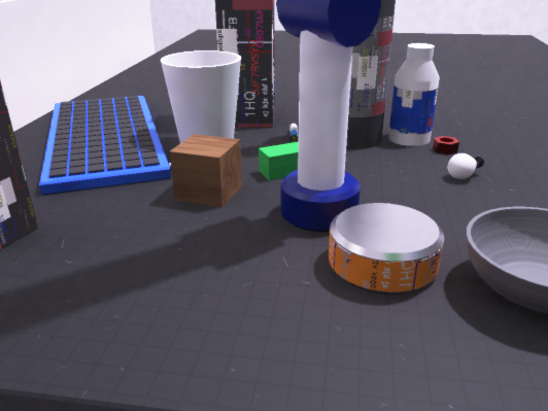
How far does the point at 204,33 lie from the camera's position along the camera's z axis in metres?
1.41

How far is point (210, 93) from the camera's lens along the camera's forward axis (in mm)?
575

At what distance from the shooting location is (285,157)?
0.55 meters

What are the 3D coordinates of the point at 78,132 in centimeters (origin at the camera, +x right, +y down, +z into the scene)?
(-24.3, -9.1, 64.4)

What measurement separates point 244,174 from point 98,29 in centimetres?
82.2

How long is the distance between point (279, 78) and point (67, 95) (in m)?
0.46

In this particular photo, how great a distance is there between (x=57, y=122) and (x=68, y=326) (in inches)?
16.62

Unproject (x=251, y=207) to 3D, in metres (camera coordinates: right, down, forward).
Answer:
(-0.021, 0.002, 0.496)

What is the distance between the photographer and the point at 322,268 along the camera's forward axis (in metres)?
0.40

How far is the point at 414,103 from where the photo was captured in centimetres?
61.7

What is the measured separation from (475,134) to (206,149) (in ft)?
1.24

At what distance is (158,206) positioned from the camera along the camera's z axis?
499 mm

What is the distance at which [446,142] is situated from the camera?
0.61 metres

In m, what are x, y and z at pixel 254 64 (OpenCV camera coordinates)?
(-0.024, -0.181, 0.668)

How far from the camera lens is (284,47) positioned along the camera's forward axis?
47.97 inches

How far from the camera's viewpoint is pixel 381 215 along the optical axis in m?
0.41
